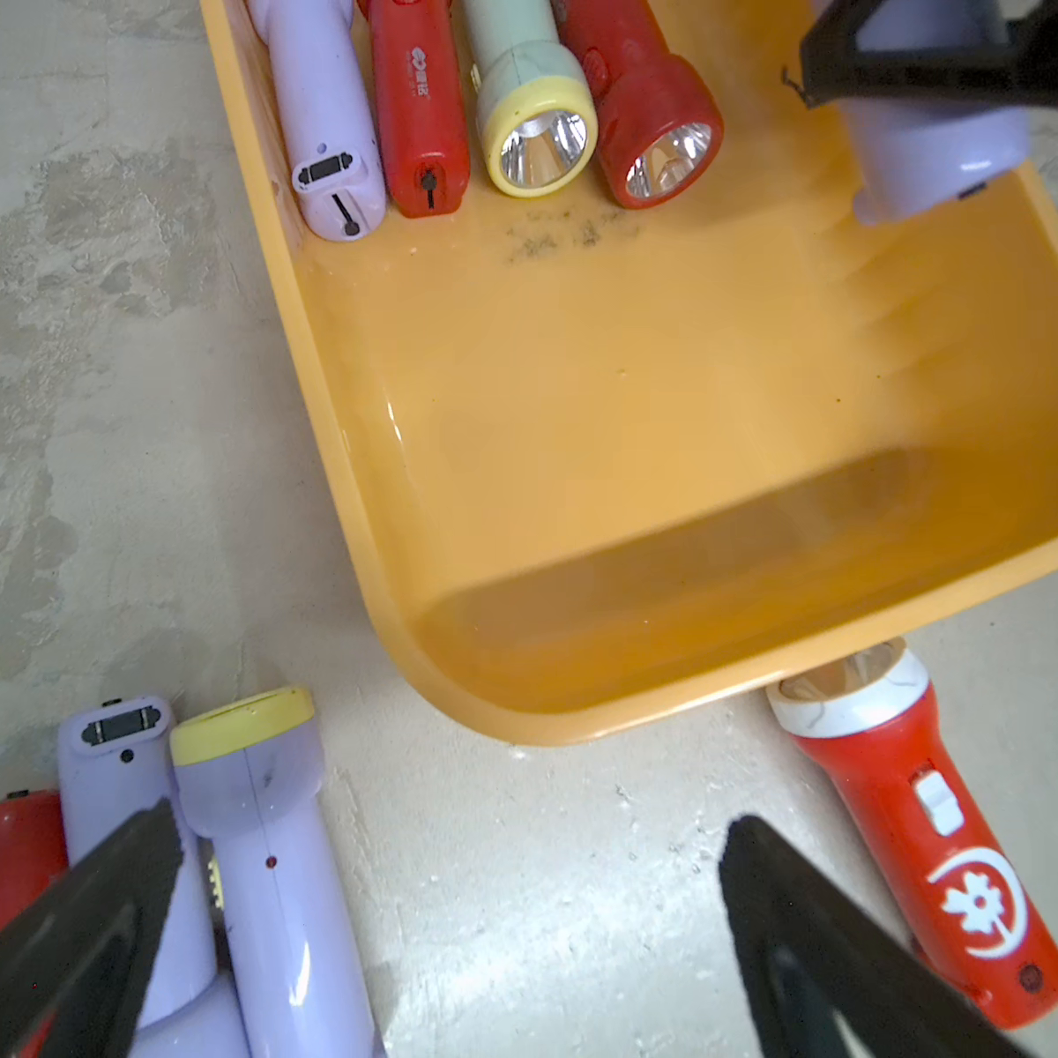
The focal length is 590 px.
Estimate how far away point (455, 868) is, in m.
0.211
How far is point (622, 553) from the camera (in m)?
0.234
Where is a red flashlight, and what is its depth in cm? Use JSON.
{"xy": [420, 126], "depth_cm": 22.8}
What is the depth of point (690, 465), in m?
0.243
